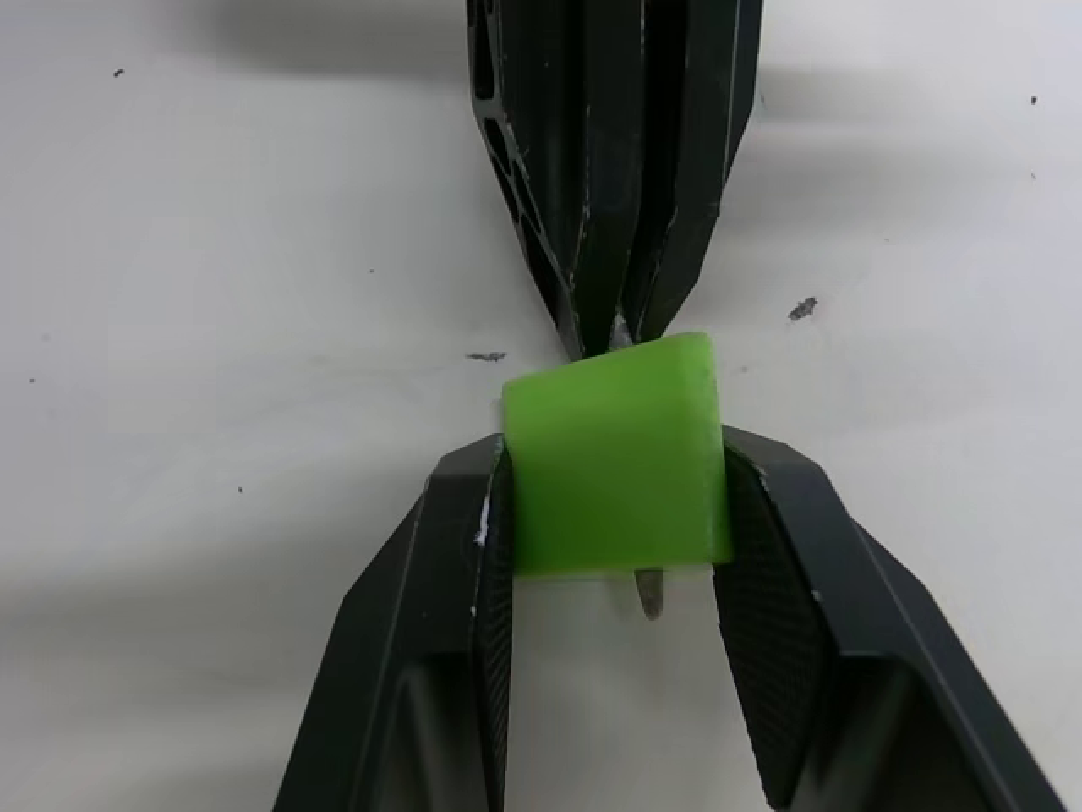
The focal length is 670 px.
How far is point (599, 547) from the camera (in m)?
0.080
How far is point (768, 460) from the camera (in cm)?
7.8
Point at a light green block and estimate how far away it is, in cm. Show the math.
Pixel: (616, 450)
Edge pixels: (605, 354), (626, 571)
Apparent span = √((626 − 605)² + (571 − 354)²) = 218 px
True span ≈ 2.8 cm
Distance from the camera = focal length × true span / apparent span = 670 × 2.8 / 218 = 8.6 cm
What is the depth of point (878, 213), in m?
0.131
